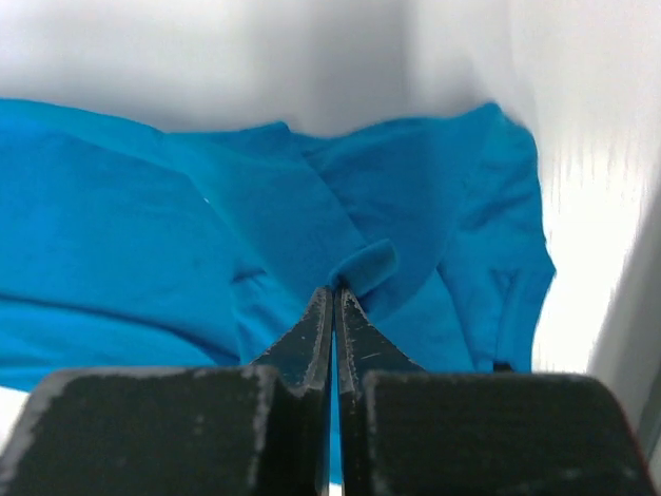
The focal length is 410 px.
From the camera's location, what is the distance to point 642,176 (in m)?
0.221

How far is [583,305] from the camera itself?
0.244 meters

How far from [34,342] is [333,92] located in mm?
378

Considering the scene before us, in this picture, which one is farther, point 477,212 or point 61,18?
point 61,18

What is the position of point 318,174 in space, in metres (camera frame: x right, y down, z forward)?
(-0.008, -0.049, 0.275)

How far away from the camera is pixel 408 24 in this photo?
245 millimetres

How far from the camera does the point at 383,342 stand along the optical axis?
0.093 m

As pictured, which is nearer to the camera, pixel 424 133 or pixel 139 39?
pixel 424 133

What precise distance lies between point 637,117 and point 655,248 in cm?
7.3

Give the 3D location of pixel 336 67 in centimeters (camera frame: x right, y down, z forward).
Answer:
(0.4, -11.6, 26.5)

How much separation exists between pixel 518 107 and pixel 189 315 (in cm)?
28.8

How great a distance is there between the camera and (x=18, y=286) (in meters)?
0.417

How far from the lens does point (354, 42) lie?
258 millimetres

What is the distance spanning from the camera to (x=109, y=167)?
350 mm

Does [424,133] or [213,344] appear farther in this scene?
[213,344]

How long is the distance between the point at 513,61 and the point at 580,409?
24.6 cm

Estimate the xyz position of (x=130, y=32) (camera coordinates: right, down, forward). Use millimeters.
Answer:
(-153, -165, 315)

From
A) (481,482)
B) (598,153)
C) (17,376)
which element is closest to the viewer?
(481,482)

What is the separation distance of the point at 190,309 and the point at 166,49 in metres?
0.203

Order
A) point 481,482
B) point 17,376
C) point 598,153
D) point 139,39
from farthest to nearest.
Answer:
point 17,376, point 139,39, point 598,153, point 481,482

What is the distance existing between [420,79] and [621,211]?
139 mm

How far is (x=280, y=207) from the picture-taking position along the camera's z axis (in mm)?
277

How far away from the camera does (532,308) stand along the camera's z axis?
0.250 m
